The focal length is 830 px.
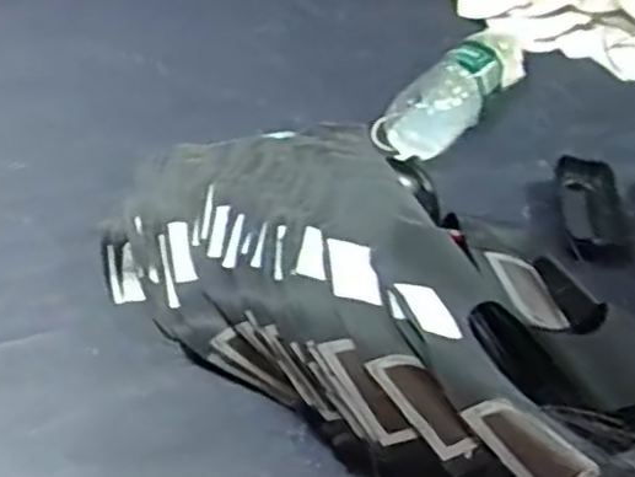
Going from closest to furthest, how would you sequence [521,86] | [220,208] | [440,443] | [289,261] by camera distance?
1. [440,443]
2. [289,261]
3. [220,208]
4. [521,86]

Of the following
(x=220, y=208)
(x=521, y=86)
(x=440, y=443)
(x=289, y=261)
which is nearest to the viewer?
(x=440, y=443)

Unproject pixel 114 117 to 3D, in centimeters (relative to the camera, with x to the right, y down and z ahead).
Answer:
(-18.5, -11.0, 75.1)

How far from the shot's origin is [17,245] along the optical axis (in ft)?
2.10

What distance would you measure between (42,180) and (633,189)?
1.703 feet

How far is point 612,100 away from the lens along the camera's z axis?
0.90m

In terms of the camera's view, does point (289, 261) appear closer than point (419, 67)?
Yes

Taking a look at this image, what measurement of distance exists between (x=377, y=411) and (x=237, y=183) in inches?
8.14

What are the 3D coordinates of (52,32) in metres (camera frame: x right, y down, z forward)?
(-0.266, -0.207, 0.826)

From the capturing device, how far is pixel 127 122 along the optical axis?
2.452 feet

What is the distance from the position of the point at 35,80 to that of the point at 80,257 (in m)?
0.24

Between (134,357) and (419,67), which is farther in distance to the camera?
(419,67)

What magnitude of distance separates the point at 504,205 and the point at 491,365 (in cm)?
24.6

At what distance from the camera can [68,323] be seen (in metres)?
0.59

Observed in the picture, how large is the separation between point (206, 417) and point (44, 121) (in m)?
0.36

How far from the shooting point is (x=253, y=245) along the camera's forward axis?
552mm

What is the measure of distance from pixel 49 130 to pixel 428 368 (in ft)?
1.43

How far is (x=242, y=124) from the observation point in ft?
2.52

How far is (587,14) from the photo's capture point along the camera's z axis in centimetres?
89.7

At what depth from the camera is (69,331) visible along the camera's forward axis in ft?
1.91

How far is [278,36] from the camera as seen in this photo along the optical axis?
844 millimetres

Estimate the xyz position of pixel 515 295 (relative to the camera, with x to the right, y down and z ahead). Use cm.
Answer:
(14.8, 4.3, 61.7)
